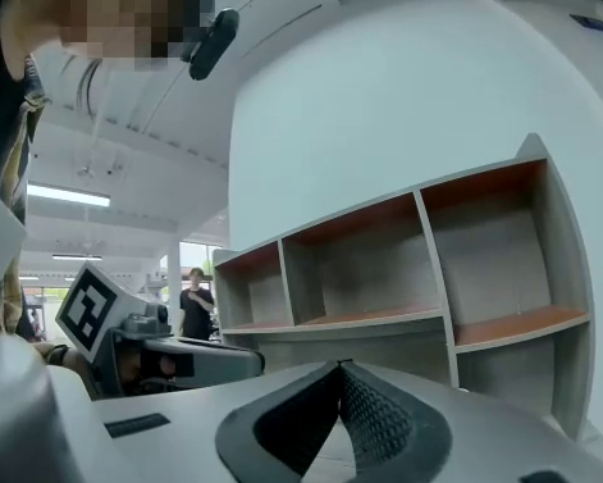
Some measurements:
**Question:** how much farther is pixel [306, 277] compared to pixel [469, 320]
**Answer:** 20cm.

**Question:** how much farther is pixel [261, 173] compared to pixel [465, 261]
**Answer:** 44cm.

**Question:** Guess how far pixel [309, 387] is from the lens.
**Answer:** Roughly 7cm from the viewpoint.

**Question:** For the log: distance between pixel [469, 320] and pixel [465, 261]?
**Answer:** About 13cm.

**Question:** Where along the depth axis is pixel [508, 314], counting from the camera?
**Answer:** Around 24cm.

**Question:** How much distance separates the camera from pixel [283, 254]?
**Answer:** 44cm, roughly.

